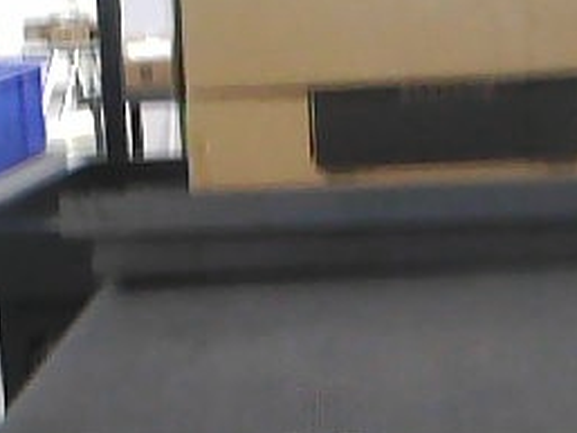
Next, the distance between point <153, 369> and point <441, 191>. [metres] No need to be exact.
=> 0.36
Next, the distance between point <501, 95> and point <151, 261>. [metres] No need to be exact.
=> 0.37
Next, the distance between point <382, 84> and point <198, 389>. [metres] No need to be exact.
=> 0.43
In terms of distance from the camera, does point <153, 369> exceed point <115, 429>?
=> Yes.
Along the viewing direction, how far away is point <151, 261>? [metres] No need to be exact.
=> 1.09
How far into the scene is point <198, 389>, counting from the camera? [metres] No need to be exact.
=> 0.76
Guess how far point <501, 95> is from the lens. [metres] No need to be exact.
=> 1.07
